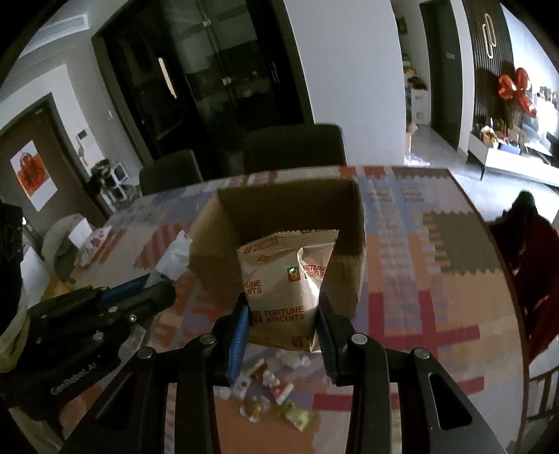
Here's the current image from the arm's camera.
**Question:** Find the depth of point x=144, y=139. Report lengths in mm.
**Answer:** ~1521mm

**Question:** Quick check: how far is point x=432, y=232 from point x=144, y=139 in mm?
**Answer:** ~2161mm

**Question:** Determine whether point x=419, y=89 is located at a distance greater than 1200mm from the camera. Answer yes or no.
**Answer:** yes

